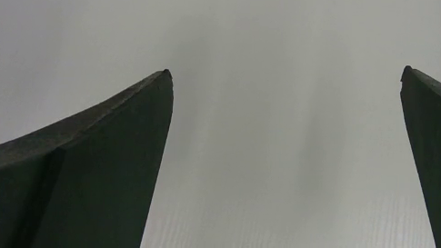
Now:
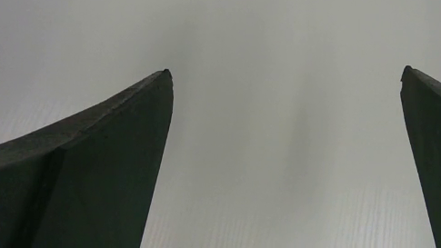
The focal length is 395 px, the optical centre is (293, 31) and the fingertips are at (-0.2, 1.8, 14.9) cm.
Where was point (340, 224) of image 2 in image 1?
[358, 228]
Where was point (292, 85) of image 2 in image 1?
[304, 89]
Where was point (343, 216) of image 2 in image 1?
[361, 221]
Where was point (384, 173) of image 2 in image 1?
[400, 177]
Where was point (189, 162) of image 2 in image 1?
[204, 163]
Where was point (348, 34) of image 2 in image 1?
[360, 38]
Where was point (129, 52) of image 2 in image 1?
[144, 57]
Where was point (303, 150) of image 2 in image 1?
[317, 153]
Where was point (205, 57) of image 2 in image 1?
[217, 62]
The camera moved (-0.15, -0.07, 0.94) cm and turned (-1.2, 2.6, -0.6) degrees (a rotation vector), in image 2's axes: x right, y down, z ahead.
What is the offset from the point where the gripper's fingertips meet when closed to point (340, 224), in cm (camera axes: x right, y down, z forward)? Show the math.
Match in image 1: (358, 228)
Lens distortion: small
Without the rotation = (358, 228) rotated by (1.2, -2.6, 0.6) degrees = (337, 217)
Parallax in y = 217 − 224 = -7 px, too small to triangulate
Depth ≈ 31.8 cm
Right of the camera = (x − centre x) × depth / focal length = (340 − 293) × 31.8 / 395 = 3.8 cm
Down from the camera = (y − centre y) × depth / focal length = (224 − 31) × 31.8 / 395 = 15.5 cm
From the fingertips = (right, down, depth) − fingertips = (3.8, 15.5, 31.8) − (-0.2, 1.8, 14.9) = (4.0, 13.7, 16.9) cm
If I closed now, would that point be between the fingertips? no
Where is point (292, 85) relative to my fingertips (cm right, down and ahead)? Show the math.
Match in image 1: (304, 89)
Lens distortion: small
Without the rotation = (304, 89) rotated by (1.2, -2.6, 0.6) degrees = (286, 81)
Parallax in x = 286 − 292 = -6 px, too small to triangulate
Depth ≈ 33.7 cm
Right of the camera = (x − centre x) × depth / focal length = (292 − 293) × 33.7 / 395 = -0.1 cm
Down from the camera = (y − centre y) × depth / focal length = (85 − 31) × 33.7 / 395 = 4.6 cm
From the fingertips = (right, down, depth) − fingertips = (-0.1, 4.6, 33.7) − (-0.2, 1.8, 14.9) = (0.1, 2.8, 18.8) cm
If I closed now, would that point be between the fingertips? no
